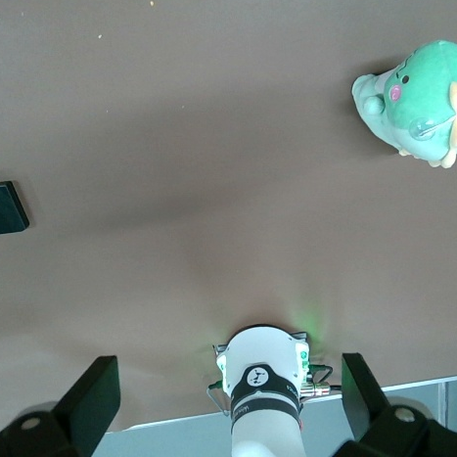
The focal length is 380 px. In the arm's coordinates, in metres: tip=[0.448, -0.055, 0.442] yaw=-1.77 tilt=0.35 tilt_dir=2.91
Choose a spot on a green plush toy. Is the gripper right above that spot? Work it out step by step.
Green plush toy: at (424, 107)
Where the gripper would land: (248, 128)
Offset right in the picture ≈ 0.183 m
Offset up in the picture ≈ 0.058 m
Picture right, in the arm's axes = (cos(yaw), sin(yaw)) = (cos(-1.77), sin(-1.77)) = (-0.198, -0.980)
Picture up, in the arm's axes = (-sin(yaw), cos(yaw)) = (0.980, -0.198)
Move = offset right × picture right + offset up × picture up = 0.183 × (-0.198, -0.980) + 0.058 × (0.980, -0.198) = (0.021, -0.191) m
Target = tip + move = (0.448, -0.055) + (0.021, -0.191) = (0.469, -0.246) m
Length of the move = √(0.021² + (-0.191)²) = 0.192 m
Lined up (within 0.02 m)? 0.192 ≥ 0.02, so no
